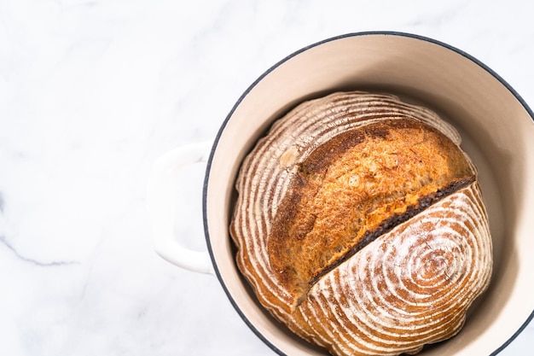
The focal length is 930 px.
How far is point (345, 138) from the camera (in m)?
0.750
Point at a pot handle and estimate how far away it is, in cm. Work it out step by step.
Position in the image: (167, 207)
Opposite edges: (172, 149), (176, 264)
Apparent size = sqrt((176 - 172)**2 + (264 - 149)**2) = 115 px
Physical size ~ 9.1 cm
Distance = focal length * physical size / apparent size = 930 * 9.1 / 115 = 73.6 cm
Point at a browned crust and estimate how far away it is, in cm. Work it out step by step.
Position in the image: (358, 206)
Opposite edges: (271, 259), (444, 136)
Apparent size = sqrt((444 - 271)**2 + (259 - 136)**2) = 212 px
Physical size ~ 16.8 cm
Distance = focal length * physical size / apparent size = 930 * 16.8 / 212 = 73.7 cm
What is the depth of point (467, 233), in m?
0.748
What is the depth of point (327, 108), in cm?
78.1
